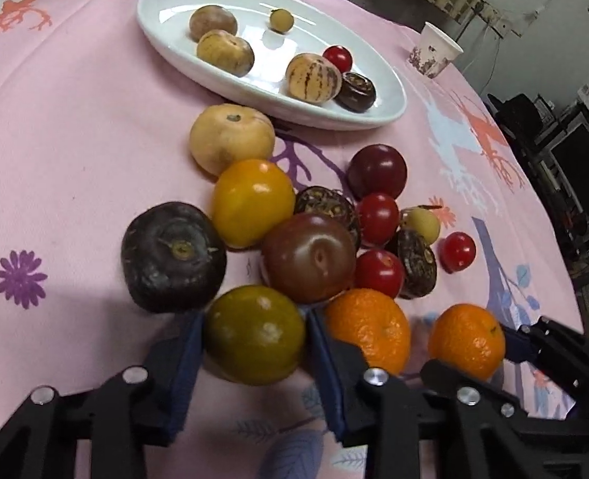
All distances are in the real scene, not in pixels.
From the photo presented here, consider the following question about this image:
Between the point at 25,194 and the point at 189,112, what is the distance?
0.368 ft

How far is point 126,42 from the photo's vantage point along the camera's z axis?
0.624 ft

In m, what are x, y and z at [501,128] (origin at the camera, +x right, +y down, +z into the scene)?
(0.940, -0.476, 1.137)

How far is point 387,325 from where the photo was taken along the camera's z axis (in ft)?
0.41

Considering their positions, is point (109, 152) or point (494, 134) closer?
point (109, 152)

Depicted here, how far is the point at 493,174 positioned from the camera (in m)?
0.36

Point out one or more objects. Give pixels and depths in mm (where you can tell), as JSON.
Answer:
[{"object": "white oval plate", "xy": [384, 112]}, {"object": "paper cup", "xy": [435, 47], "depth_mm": 382}, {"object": "green-yellow mandarin", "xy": [254, 333], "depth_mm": 106}]

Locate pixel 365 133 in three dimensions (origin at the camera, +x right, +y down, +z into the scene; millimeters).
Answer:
(63, -90, 260)

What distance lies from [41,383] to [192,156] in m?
0.14

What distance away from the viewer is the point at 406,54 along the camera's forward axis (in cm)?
45.6

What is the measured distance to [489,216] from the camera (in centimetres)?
30.3

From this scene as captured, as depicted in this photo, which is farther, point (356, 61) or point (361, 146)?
point (356, 61)

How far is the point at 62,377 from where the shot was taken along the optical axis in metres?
0.09

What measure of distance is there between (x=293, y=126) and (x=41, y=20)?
0.25 m

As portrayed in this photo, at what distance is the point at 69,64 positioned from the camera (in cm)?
15.6

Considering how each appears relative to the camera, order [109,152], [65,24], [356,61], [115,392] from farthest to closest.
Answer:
[356,61] → [65,24] → [109,152] → [115,392]

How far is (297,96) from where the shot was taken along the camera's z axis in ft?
0.72

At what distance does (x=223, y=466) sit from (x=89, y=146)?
0.556ft
